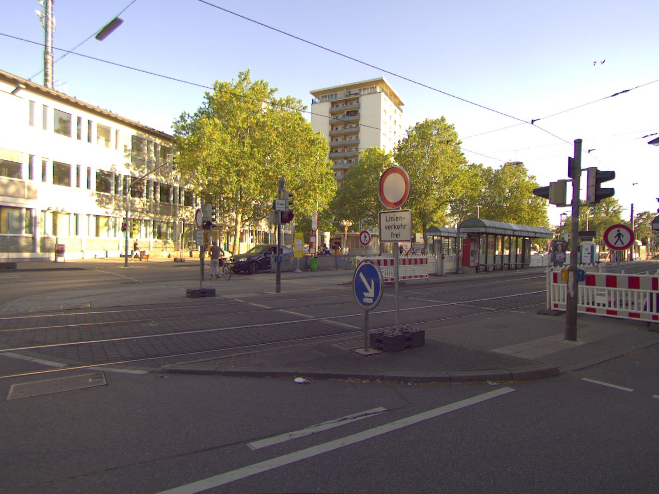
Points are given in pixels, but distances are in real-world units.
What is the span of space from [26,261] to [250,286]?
19589 mm

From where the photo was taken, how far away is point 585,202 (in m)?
7.13

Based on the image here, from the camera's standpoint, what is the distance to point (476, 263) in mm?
25959

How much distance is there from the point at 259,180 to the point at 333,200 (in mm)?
24036

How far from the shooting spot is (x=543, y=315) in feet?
31.0

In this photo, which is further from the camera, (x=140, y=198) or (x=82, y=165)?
(x=140, y=198)

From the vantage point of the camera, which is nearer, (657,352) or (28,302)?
(657,352)

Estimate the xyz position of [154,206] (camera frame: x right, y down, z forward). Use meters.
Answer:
(-17.50, -3.91, 39.62)

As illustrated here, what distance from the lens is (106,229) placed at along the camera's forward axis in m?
34.7

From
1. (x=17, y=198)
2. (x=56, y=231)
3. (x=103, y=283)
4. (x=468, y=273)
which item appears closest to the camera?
(x=103, y=283)

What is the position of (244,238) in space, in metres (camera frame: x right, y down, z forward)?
(-11.99, -1.15, 56.56)

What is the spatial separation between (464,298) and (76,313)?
10.3m

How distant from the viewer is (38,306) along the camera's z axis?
9484 millimetres

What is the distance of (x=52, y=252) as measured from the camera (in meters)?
29.5

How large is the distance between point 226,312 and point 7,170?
33.9 meters

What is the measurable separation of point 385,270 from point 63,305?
435 inches

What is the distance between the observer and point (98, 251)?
3322 centimetres

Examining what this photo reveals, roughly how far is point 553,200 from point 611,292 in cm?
847

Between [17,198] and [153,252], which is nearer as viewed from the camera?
[17,198]

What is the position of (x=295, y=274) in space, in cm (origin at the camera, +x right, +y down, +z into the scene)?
(-174, 133, 2034)

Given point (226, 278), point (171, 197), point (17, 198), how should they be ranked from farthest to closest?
point (171, 197)
point (17, 198)
point (226, 278)

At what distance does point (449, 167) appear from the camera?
2205 inches

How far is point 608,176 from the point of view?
6956 mm
